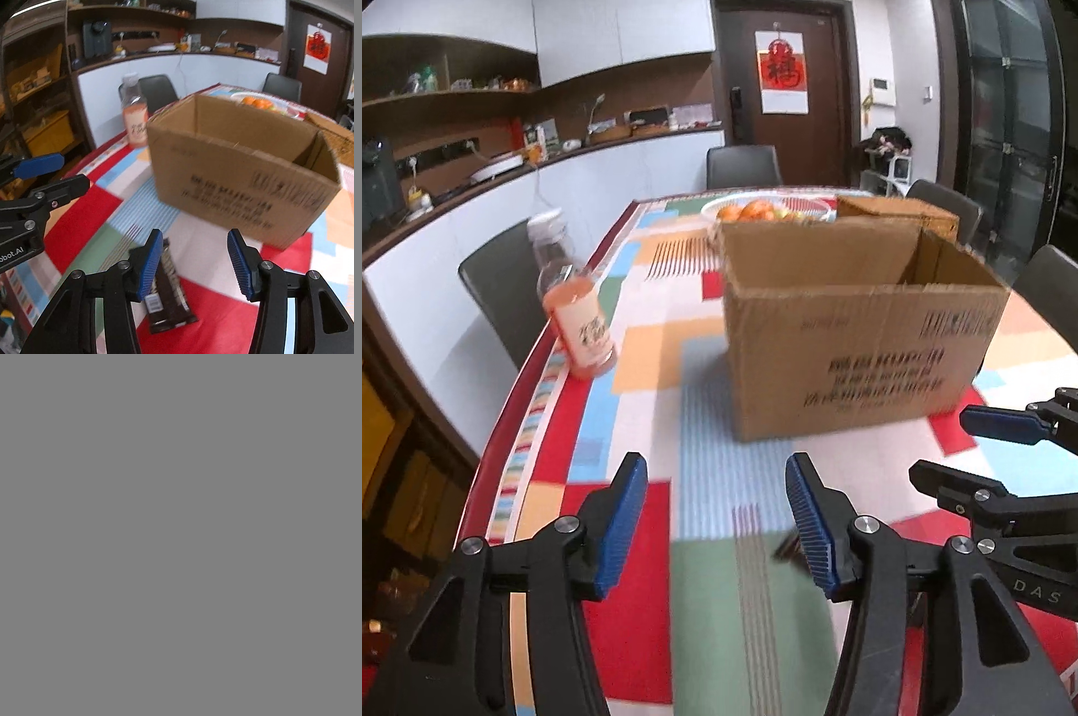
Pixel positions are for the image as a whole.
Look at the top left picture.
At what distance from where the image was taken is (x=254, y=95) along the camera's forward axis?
610mm

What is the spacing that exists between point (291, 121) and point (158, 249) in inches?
10.39

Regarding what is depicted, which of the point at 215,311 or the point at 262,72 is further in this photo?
the point at 262,72

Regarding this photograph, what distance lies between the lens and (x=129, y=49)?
4.178ft

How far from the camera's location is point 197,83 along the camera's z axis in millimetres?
1793

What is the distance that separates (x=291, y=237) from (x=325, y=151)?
12.9 centimetres

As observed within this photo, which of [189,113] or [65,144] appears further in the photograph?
[65,144]

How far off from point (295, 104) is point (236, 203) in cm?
107.1

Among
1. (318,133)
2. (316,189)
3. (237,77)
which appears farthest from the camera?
(237,77)

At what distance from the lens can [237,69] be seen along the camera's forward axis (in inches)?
61.69

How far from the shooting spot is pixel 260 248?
21.5 centimetres

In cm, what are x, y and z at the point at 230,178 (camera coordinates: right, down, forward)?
(5.7, 0.1, 17.4)

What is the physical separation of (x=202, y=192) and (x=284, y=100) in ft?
3.517

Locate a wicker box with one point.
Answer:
[339, 139]

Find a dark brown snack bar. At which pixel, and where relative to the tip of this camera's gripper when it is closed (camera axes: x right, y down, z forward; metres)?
[165, 289], offset (-0.033, 0.093, 0.049)

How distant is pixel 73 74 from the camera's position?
0.690 metres

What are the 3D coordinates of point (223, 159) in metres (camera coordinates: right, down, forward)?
(0.047, -0.018, 0.164)

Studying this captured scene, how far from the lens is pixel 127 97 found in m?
0.356

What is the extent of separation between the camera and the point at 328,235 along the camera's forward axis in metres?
0.205
